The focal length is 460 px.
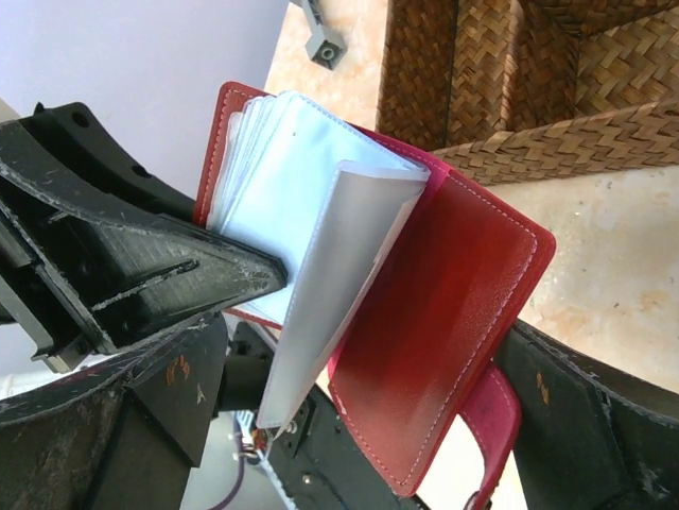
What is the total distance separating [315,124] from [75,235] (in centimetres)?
10.9

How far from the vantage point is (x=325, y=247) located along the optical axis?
0.127m

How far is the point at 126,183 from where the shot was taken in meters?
0.201

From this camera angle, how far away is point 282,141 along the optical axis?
165mm

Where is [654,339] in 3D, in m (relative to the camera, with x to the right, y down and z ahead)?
(0.173, 0.046, 0.240)

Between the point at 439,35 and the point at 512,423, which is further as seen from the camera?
the point at 439,35

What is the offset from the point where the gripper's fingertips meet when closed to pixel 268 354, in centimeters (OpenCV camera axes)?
(-8.7, 9.5, 39.6)

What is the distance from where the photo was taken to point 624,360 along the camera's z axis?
250 mm

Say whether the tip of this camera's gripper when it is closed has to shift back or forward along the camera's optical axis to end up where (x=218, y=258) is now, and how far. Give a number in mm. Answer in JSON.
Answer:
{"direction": "forward", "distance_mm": 34}

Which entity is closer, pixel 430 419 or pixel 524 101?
pixel 430 419

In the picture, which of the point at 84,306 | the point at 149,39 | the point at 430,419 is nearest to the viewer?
the point at 430,419

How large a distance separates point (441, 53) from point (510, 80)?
0.484 ft

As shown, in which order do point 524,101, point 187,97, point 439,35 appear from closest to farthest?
point 524,101 → point 439,35 → point 187,97

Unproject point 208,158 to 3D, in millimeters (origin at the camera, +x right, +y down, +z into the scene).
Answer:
(-52, -38, 185)

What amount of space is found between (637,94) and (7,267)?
0.333m

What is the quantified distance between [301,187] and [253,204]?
0.023 metres

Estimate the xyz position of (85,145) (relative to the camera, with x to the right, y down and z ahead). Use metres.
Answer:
(-0.107, -0.046, 0.199)

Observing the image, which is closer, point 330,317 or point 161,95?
point 330,317

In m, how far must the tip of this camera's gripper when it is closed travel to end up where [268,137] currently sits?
0.073

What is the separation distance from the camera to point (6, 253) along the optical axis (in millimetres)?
185

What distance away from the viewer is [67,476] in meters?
0.073

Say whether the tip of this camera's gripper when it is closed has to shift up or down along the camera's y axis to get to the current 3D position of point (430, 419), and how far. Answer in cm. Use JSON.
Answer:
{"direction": "down", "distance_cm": 2.7}

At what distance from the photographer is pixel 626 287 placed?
0.254 metres

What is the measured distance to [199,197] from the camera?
19.3 cm

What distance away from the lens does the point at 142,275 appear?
0.194m

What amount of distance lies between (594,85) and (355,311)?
0.245 meters
